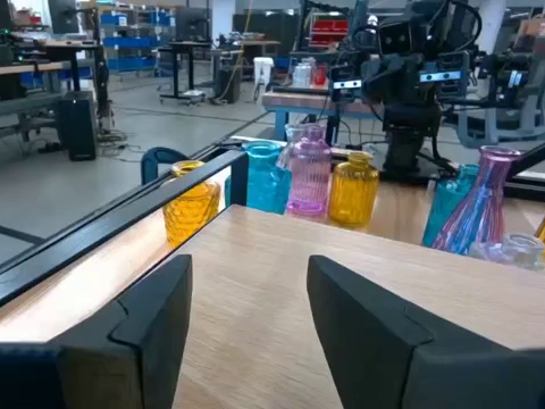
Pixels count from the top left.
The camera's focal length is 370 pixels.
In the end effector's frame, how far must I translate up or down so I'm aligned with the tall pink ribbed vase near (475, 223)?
Down 3.4 inches.
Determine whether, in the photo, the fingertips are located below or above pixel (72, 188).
Below.
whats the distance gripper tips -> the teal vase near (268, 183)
12.2 inches.
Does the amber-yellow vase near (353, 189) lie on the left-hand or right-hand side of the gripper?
Right.
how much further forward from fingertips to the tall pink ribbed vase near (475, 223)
9.9 inches.
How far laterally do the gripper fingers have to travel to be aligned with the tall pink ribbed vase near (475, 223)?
Right 9.8 inches.
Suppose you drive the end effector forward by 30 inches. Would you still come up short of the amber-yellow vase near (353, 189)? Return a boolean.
False
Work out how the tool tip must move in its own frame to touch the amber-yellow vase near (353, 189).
Right 6.7 inches, then down 3.7 inches, then forward 15.3 inches.
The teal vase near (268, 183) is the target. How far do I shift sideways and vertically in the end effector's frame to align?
Right 1.6 inches, then down 2.4 inches.
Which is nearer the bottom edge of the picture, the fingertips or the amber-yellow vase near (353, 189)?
The fingertips.
